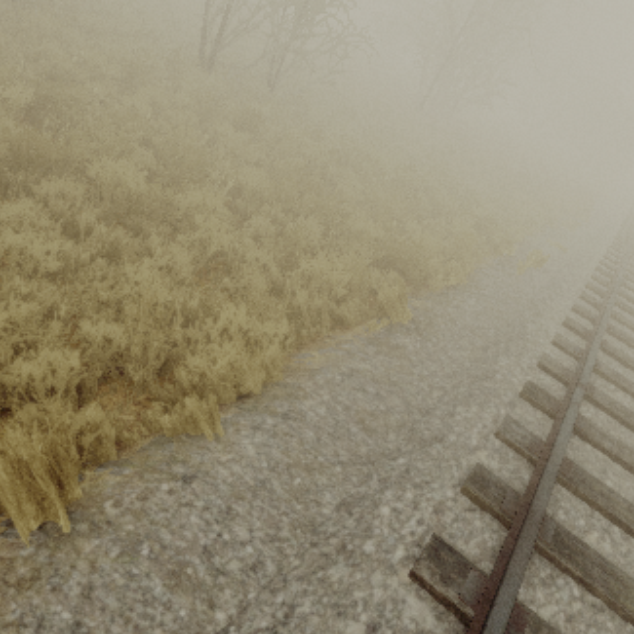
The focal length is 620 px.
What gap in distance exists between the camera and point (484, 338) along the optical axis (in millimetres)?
7377

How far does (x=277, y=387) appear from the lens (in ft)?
16.3

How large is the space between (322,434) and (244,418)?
0.58m

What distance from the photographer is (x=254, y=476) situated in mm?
3965

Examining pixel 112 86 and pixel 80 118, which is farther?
pixel 112 86

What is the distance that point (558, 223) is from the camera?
17.3 m

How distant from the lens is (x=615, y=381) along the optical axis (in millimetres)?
7458

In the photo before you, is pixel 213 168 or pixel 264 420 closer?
pixel 264 420

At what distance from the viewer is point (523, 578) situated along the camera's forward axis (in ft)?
13.0

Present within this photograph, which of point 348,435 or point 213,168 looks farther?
point 213,168

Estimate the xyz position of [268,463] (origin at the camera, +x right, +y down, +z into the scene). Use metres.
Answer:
(-0.29, 0.91, 4.11)

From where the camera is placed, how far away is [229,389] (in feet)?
15.5

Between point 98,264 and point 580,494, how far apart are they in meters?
4.60

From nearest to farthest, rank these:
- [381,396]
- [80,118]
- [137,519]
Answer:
[137,519]
[381,396]
[80,118]

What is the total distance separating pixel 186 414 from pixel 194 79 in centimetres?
990

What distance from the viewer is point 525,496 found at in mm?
4573

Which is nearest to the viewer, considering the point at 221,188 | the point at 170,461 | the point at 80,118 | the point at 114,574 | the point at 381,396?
the point at 114,574

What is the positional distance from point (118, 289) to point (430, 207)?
347 inches

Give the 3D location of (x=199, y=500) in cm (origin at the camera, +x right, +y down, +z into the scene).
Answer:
(-63, 100, 365)

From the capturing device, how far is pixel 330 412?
15.9 feet

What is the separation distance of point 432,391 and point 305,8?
38.5 ft
